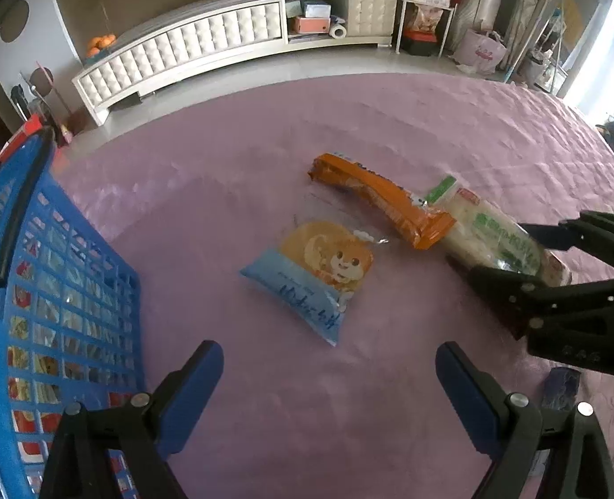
need distance the pink cloth at (306, 411) to the green-and-white cracker pack at (492, 238)
Round it. Reply in plain English.
=> The distance from the pink cloth at (306, 411) to the green-and-white cracker pack at (492, 238) is 16 centimetres.
Nearer to camera: the pink cloth at (306, 411), or the green-and-white cracker pack at (492, 238)? Reply in plain English.
=> Between the green-and-white cracker pack at (492, 238) and the pink cloth at (306, 411), the nearer to the camera turns out to be the pink cloth.
I'd like the distance from the camera to the cartoon lion at (310, 274). Round it. Reply in plain English.
=> From where the picture was taken, the cartoon lion at (310, 274) is about 15 centimetres away.
I need to know: is the orange packet at (381, 198) nearer the camera than the white cabinet at (217, 52) is? (yes/no)
=> Yes.
What depth does the camera see the spot at pixel (341, 160) at? Round it. Reply in plain English.
=> Relative to the camera, the spot at pixel (341, 160) sits at a depth of 18 centimetres.
How far off is the spot at pixel (501, 226) from whoever took this picture? Round it. Reply in plain English.
=> The distance between the lens and the spot at pixel (501, 226) is 15 centimetres.
